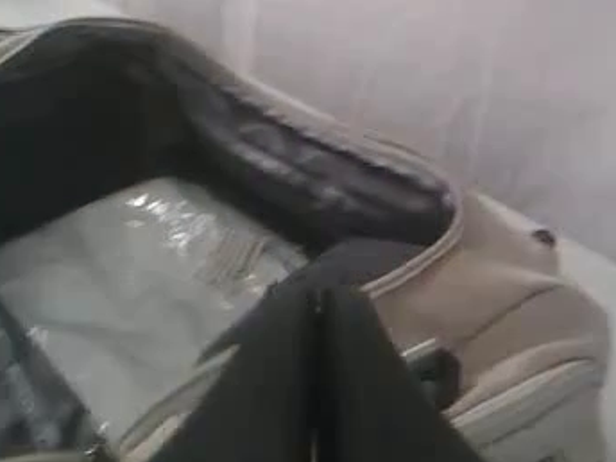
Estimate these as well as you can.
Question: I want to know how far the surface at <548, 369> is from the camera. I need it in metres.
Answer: 0.355 metres

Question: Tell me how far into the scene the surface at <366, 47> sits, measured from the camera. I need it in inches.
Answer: 37.7 inches

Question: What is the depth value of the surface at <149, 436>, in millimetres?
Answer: 303 millimetres

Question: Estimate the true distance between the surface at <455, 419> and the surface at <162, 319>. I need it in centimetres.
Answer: 23.3 centimetres

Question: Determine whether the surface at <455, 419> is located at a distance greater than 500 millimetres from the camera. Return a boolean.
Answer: false

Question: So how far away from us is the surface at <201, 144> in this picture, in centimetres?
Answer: 56.0 centimetres

